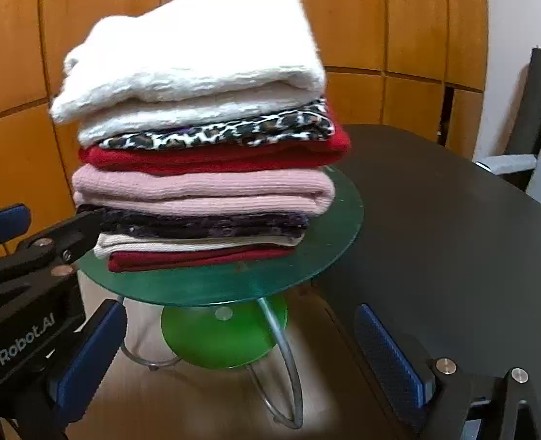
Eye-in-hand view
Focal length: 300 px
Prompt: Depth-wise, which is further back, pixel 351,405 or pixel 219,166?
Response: pixel 351,405

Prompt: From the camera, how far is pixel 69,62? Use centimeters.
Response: 20.1

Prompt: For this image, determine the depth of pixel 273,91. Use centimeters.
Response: 21.3

